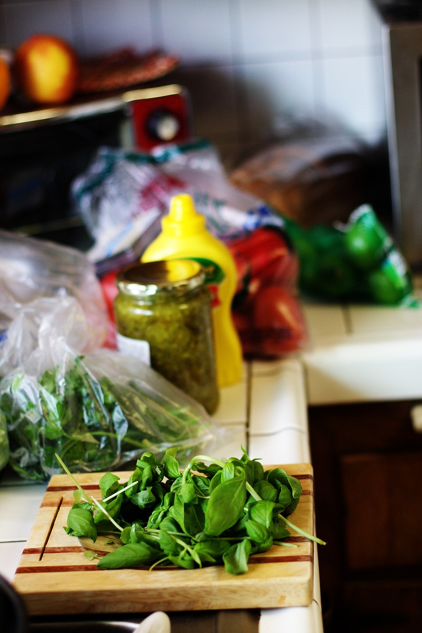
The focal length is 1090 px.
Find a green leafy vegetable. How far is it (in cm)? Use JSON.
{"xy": [189, 513], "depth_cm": 89.1}
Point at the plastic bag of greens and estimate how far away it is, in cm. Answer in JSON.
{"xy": [352, 261], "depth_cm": 134.1}
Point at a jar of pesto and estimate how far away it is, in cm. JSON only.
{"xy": [169, 324], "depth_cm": 106.2}
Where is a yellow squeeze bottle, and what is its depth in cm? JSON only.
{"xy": [218, 277], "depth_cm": 113.9}
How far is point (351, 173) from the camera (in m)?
1.556
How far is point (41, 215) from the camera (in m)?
1.432
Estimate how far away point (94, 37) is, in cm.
172.9
